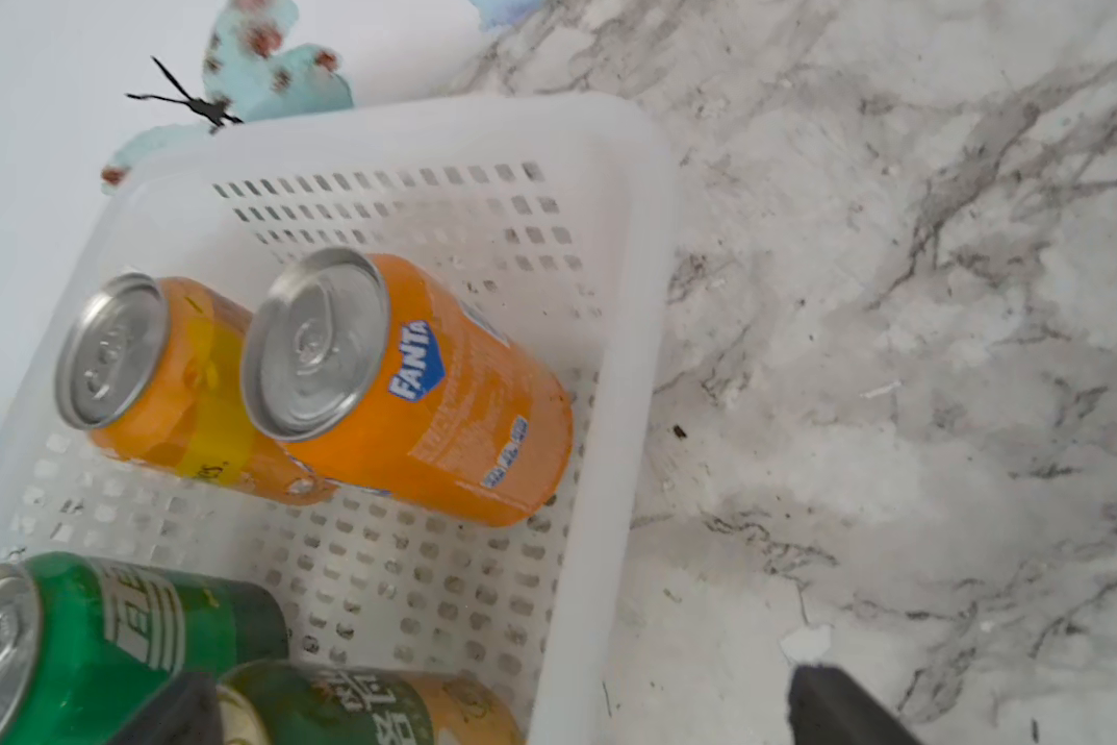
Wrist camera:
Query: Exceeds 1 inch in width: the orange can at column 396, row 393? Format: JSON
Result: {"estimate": true}
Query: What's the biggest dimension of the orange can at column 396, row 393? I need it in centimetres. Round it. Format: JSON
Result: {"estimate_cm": 12}
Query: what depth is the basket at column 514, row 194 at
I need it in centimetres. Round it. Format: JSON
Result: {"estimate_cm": 24}
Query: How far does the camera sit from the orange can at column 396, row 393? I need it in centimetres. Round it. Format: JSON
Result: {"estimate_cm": 19}
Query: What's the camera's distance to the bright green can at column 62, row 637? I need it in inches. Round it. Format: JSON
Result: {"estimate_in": 8}
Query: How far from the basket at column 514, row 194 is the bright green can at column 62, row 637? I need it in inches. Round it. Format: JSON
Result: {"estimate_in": 8}
